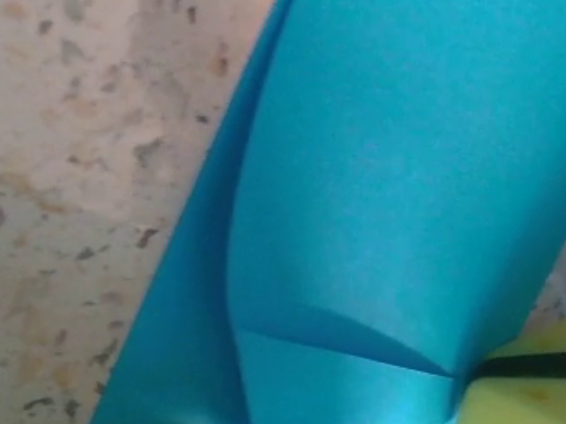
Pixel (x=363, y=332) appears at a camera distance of 10.8 centimetres.
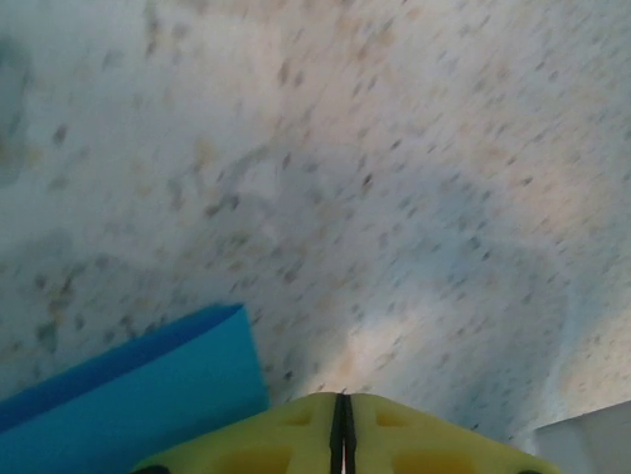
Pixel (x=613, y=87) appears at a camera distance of 16.5 centimetres.
